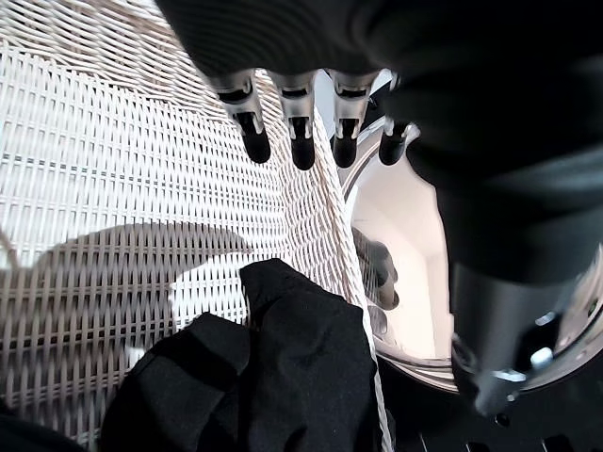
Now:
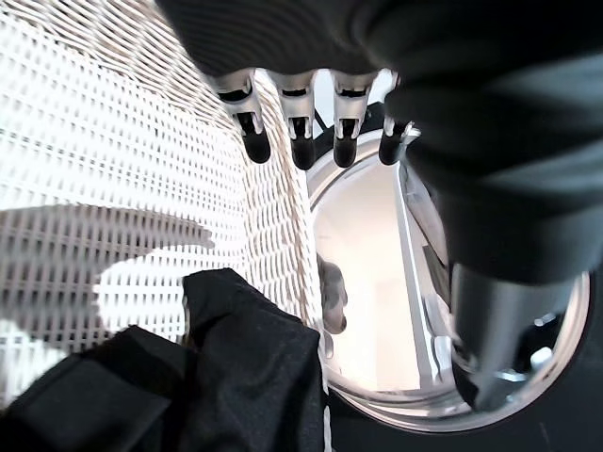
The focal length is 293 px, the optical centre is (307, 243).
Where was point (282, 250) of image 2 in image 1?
[321, 236]
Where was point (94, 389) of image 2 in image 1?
[184, 363]
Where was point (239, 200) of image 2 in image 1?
[278, 195]
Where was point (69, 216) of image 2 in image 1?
[145, 231]
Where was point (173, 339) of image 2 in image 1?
[239, 321]
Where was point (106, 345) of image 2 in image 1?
[187, 329]
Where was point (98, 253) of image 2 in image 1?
[171, 257]
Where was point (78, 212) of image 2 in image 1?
[151, 227]
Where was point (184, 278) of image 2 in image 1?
[240, 270]
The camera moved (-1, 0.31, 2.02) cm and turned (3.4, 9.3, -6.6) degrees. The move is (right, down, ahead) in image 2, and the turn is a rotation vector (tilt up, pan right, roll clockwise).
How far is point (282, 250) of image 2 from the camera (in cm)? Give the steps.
In image 1: (321, 236)
Lens distortion: small
Corrected for the turn = (321, 236) rotated by (-3.4, -9.3, 6.6) degrees = (273, 252)
Disparity in x = 273 - 282 = -9 px, too small to triangulate
Depth by eye ~ 26.9 cm
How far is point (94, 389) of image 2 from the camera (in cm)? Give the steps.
In image 1: (184, 363)
Lens distortion: small
Corrected for the turn = (184, 363) rotated by (-3.4, -9.3, 6.6) degrees = (103, 376)
Disparity in y = 376 - 389 = -13 px
Pixels from centre = 376 - 243 = 133 px
Depth = (focal length * move down - pixels from centre * move ahead) / disparity = (293 * 0.31 - 133 * 2.02) / (-13) = (90.83 - 268.66) / (-13) = -177.83 / (-13) = 13.7 cm
